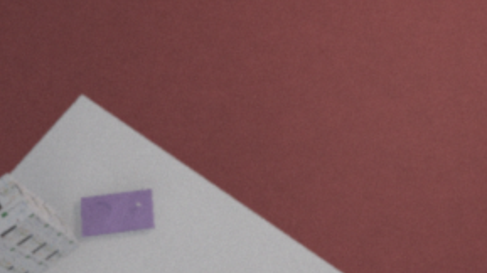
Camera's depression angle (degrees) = 67°
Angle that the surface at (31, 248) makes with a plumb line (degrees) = 0°
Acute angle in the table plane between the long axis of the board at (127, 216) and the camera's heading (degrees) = 87°
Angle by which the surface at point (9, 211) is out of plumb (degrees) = 90°
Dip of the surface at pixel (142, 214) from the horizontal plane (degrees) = 1°
